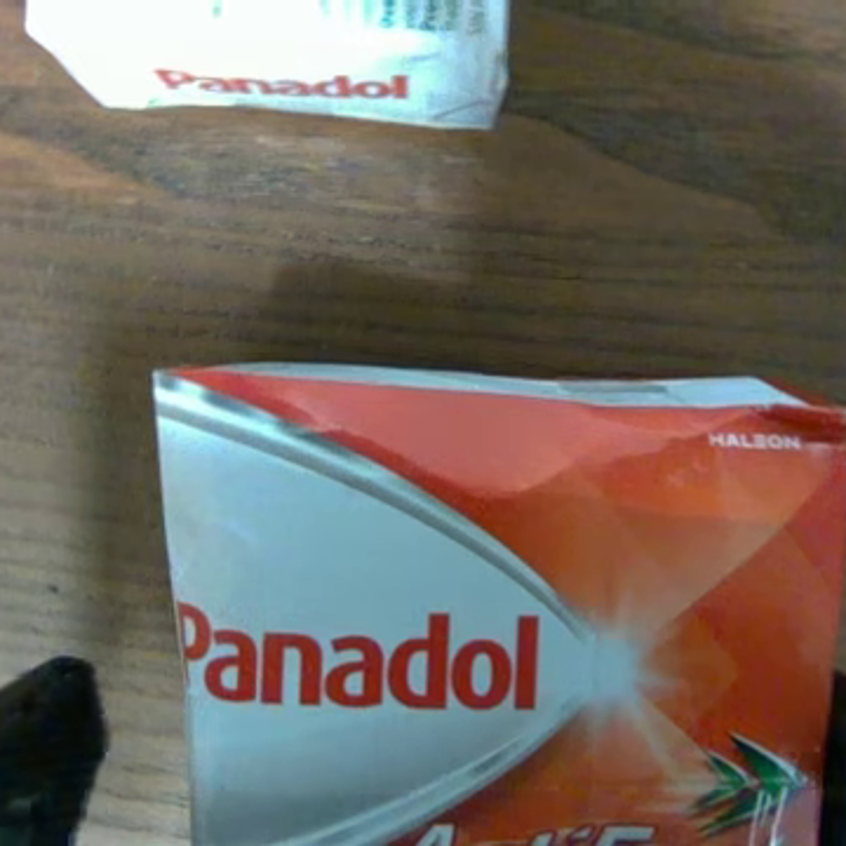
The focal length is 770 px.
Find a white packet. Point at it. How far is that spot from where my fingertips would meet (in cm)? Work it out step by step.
Where the fingertips would meet: pixel (404, 694), depth ≈ 9.5 cm
White packet: pixel (278, 55), depth ≈ 7.9 cm
Forward = object depth − fingertip depth = 7.9 − 9.5 = -1.6 cm
Right of the fingertips ≈ -1.3 cm
Down from the fingertips ≈ -7.2 cm
Distance = √(forward² + right² + down²) = √((-1.6)² + (-1.3)² + (-7.2)²) = 7.5 cm
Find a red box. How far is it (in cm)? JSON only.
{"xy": [501, 614], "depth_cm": 7.1}
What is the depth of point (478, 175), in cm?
10.3
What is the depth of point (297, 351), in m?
0.10
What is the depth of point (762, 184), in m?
0.10
